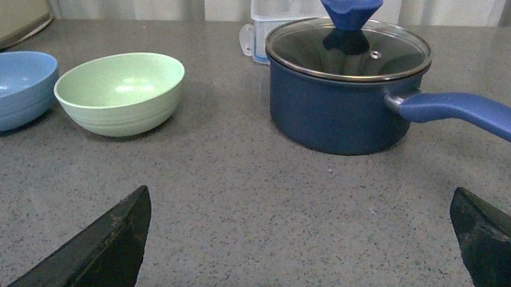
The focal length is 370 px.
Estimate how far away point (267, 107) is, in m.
0.441
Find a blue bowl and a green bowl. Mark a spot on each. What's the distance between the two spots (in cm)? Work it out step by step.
Blue bowl: at (11, 82), depth: about 46.3 cm
Green bowl: at (115, 95), depth: about 43.9 cm
Gap across the image: about 14.5 cm
Depth gap = 46.3 - 43.9 = 2.4 cm
Total distance = sqrt(gap across the image^2 + depth gap^2) = sqrt(14.5^2 + 2.4^2) = 14.7 cm
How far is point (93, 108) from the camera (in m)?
0.341
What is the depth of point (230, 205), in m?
0.301
